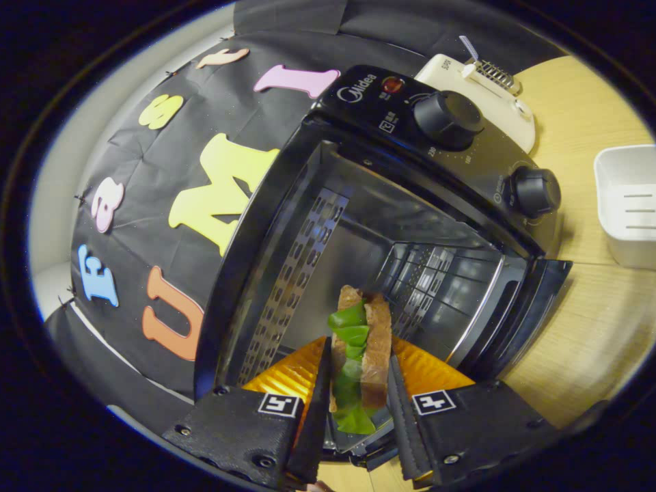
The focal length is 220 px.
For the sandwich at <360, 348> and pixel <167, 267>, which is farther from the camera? Pixel <167, 267>.
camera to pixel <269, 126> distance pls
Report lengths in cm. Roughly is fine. 55 centimeters.
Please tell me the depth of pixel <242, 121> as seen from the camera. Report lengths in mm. 547 millimeters.
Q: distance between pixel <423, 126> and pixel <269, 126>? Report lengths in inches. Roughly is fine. 24 inches.
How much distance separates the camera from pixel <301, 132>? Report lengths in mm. 87 millimeters.
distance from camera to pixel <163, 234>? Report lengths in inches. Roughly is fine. 22 inches.
